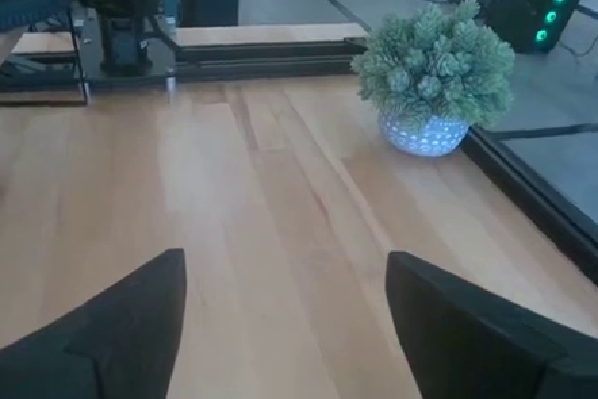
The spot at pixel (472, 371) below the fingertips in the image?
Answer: Yes.
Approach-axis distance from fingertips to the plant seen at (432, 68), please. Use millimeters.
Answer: 328 mm.
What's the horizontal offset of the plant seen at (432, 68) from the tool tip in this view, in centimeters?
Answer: Right 16.1 cm.
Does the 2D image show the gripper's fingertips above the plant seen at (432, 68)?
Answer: No.
